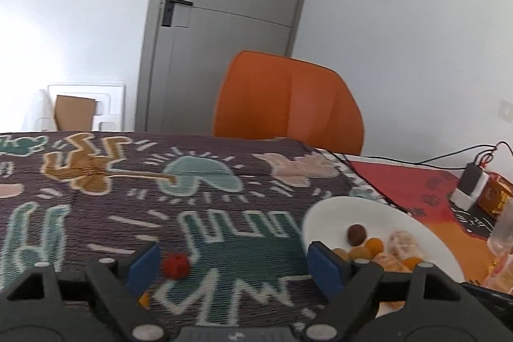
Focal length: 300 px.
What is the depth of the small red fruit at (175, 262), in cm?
25.7
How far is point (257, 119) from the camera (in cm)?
79.2
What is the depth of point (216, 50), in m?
1.596
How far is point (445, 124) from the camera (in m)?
0.787
